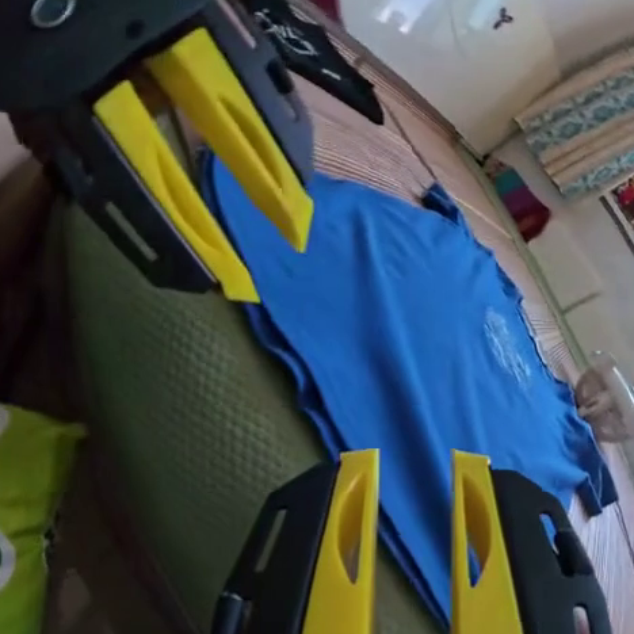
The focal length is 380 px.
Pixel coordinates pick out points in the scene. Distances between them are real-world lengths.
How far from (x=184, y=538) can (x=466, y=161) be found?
283.6 cm

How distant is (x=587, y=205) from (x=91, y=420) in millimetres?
3248

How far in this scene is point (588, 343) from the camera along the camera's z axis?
94.98 inches

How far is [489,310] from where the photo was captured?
87.4 cm

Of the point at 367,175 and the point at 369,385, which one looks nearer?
the point at 369,385

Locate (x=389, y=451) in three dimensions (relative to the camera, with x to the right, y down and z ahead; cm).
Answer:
(7.6, 14.2, 38.6)

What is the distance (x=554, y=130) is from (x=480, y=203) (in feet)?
4.354

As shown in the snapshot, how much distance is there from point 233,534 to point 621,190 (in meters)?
3.364

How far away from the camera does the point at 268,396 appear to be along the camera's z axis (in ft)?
1.219

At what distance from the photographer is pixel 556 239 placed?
8.644 feet

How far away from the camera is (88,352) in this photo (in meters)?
0.426

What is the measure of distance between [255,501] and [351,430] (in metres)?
0.120

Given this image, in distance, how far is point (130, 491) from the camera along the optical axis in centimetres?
37.8

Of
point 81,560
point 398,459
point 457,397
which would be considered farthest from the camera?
point 81,560

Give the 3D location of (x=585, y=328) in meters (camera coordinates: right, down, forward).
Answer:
(1.986, -0.048, 2.443)

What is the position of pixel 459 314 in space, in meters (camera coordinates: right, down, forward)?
(0.277, -0.014, 0.729)

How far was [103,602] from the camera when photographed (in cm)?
67.8

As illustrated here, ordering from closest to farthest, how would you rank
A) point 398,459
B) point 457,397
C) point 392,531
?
point 392,531, point 398,459, point 457,397

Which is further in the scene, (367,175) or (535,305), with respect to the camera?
(535,305)

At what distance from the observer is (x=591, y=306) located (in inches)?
95.67

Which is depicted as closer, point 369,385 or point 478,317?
point 369,385

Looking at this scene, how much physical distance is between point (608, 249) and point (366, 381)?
9.554 ft

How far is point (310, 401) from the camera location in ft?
1.225
